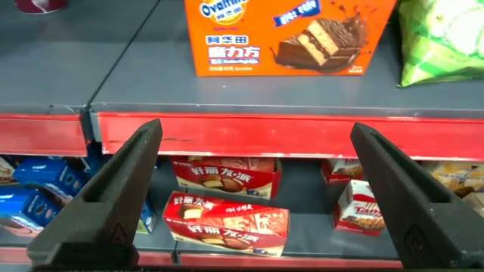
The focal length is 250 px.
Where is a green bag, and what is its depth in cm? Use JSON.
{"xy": [441, 23], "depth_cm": 23.2}
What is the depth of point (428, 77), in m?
0.243
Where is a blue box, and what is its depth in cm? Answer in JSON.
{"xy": [29, 211], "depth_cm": 48.2}
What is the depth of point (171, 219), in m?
0.490
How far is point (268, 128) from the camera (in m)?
0.231
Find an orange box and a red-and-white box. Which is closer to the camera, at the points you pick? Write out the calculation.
Orange box: pixel (258, 37), depth ≈ 23.3 cm
Red-and-white box: pixel (244, 227), depth ≈ 47.1 cm
Compare the depths: 23.3 < 47.1
Closer to the camera: orange box
